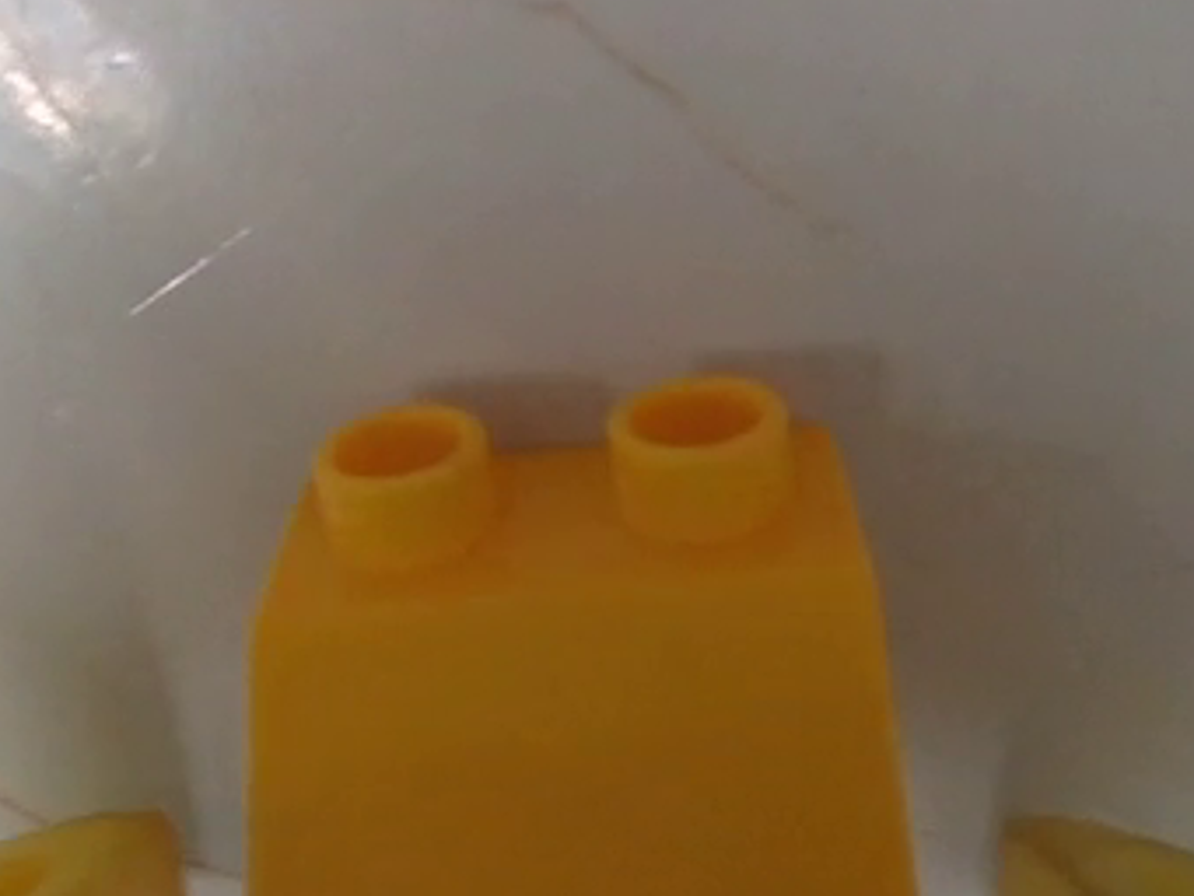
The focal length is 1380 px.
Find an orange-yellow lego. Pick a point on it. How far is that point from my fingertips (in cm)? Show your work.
Where the fingertips would meet: at (591, 883), depth ≈ 9.4 cm
Orange-yellow lego: at (579, 848), depth ≈ 6.4 cm
Ahead = object depth - fingertip depth = 6.4 - 9.4 = -3.0 cm
Right of the fingertips ≈ -0.1 cm
Down from the fingertips ≈ -1.2 cm
Total distance = sqrt(ahead^2 + right^2 + down^2) = sqrt((-3.0)^2 + (-0.1)^2 + (-1.2)^2) = 3.2 cm
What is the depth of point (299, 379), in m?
0.081
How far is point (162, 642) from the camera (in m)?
0.090
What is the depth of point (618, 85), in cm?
7.3
